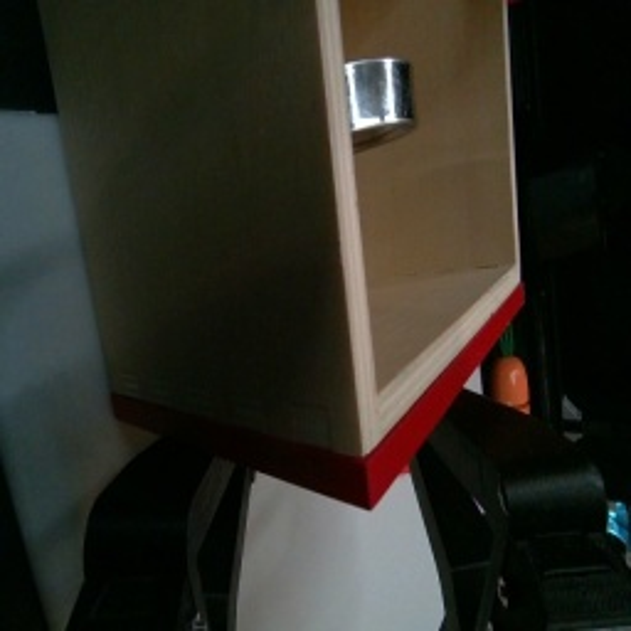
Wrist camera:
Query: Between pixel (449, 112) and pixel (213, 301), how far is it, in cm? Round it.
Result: Estimated: 9cm.
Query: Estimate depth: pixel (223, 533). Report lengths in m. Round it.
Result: Somewhere near 0.11m.
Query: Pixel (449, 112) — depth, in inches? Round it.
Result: Approximately 5in.
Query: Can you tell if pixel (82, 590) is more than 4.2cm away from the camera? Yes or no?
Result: Yes.
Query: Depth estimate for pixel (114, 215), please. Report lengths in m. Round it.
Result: Depth: 0.09m.
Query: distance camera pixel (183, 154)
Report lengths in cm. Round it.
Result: I'd say 7cm.
